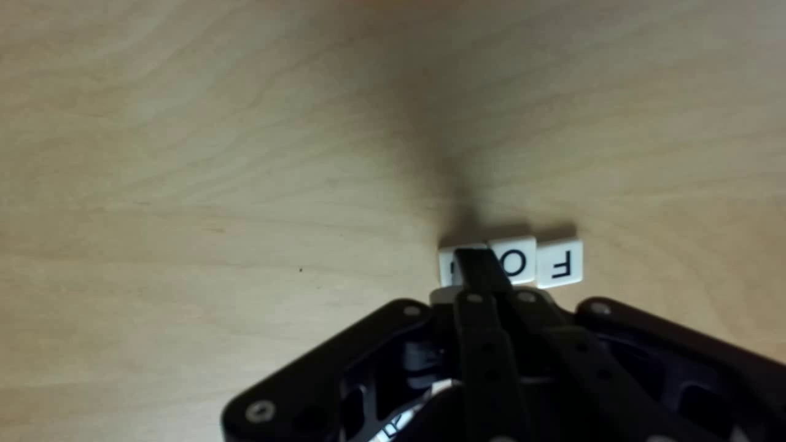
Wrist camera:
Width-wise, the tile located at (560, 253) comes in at 2 cm.
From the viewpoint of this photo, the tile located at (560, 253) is 17 cm away.
